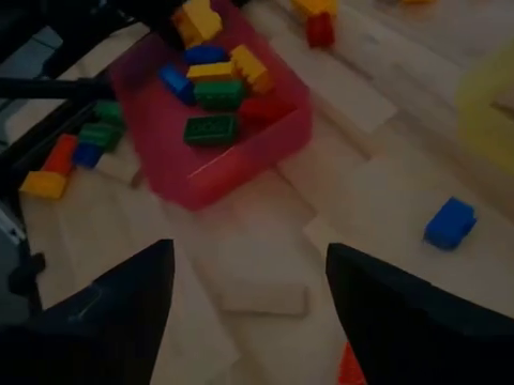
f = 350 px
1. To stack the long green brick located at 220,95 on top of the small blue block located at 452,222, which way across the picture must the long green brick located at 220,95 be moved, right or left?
right
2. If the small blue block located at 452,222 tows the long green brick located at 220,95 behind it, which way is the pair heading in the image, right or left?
right
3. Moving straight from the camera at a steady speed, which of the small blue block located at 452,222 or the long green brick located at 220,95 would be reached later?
the long green brick
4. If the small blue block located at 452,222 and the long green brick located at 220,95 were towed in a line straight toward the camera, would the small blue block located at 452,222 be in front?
yes
